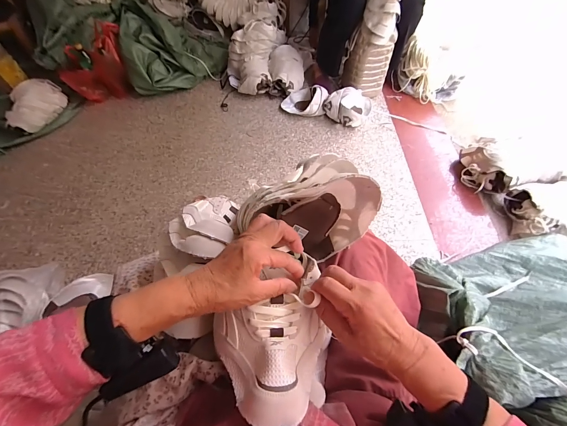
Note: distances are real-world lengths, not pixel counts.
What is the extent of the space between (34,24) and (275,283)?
1862 mm

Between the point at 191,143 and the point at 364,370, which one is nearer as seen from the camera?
the point at 364,370

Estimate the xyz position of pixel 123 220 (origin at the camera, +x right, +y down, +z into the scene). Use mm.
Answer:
(-588, 26, 1016)

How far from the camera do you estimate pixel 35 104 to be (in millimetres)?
1207

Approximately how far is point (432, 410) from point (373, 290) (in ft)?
0.401

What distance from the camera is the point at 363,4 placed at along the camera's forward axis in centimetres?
111.5

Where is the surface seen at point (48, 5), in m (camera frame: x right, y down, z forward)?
(-1.111, -0.982, 1.311)

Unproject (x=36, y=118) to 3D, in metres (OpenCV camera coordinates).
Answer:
(-1.083, -0.414, 1.215)

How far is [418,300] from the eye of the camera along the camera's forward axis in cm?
68.6

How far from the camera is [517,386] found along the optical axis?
50.2cm

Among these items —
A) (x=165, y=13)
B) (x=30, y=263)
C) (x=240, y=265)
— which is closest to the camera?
(x=240, y=265)

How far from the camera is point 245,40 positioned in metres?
1.312

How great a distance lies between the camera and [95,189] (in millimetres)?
1096

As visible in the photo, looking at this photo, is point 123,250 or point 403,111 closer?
point 123,250

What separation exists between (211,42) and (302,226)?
1.556 meters

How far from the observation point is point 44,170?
45.06 inches

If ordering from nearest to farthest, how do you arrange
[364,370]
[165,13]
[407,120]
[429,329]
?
[364,370] < [429,329] < [407,120] < [165,13]

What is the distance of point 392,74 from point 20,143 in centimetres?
175.0

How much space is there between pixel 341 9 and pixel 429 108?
0.617m

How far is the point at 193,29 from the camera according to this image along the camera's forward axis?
1590 millimetres

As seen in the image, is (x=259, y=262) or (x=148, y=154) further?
(x=148, y=154)

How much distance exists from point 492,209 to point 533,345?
1.865 ft

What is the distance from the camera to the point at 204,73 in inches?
58.94
